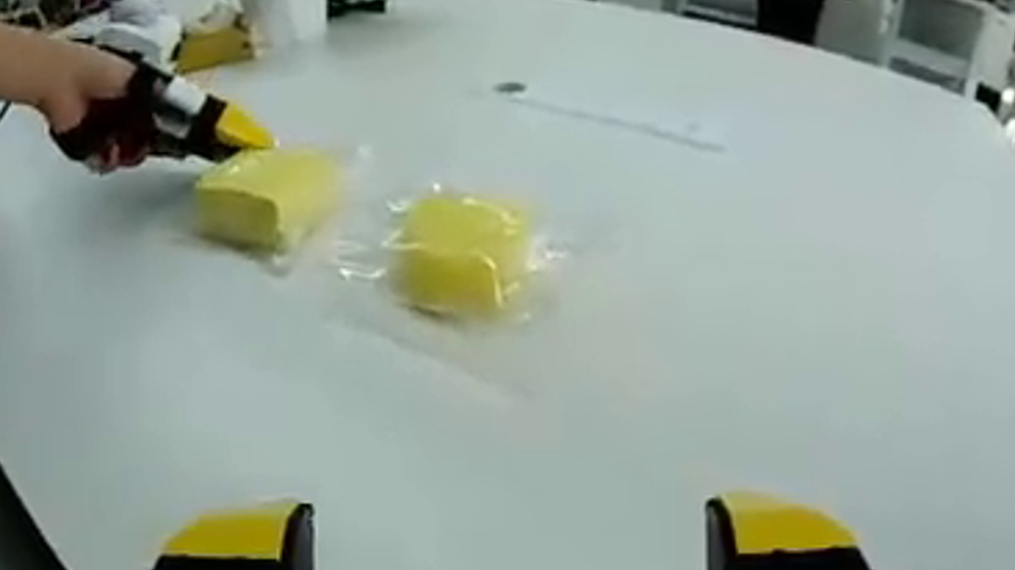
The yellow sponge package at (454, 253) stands 4 cm high.
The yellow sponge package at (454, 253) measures 8 cm across.
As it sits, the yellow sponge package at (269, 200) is 4 cm tall.
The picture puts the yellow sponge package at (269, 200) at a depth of 36 cm.
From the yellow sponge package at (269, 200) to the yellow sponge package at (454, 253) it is 14 cm.
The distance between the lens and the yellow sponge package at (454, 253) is 32 cm.
